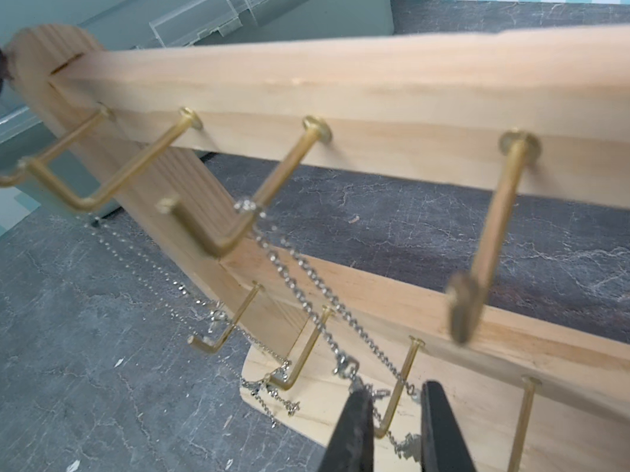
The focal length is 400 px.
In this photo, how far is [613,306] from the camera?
7.55 inches

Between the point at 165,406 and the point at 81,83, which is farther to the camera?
the point at 165,406

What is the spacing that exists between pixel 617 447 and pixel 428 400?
4.86 inches

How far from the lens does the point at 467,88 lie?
0.188ft

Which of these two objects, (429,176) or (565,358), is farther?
(565,358)

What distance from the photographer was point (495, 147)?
0.202 ft

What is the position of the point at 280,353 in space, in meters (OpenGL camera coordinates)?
(-0.017, -0.061, -0.239)

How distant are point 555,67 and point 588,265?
20.7 cm

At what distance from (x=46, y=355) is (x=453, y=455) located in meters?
0.367

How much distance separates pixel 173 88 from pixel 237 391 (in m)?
0.201

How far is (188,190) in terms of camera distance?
0.569 ft

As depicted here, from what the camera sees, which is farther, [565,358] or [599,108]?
[565,358]

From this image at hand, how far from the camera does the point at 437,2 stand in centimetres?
47.9

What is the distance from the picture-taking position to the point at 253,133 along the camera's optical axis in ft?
0.324

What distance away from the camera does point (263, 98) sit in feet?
0.288

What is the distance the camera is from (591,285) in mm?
202

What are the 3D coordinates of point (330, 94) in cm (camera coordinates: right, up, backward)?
(0.3, 2.6, -7.5)

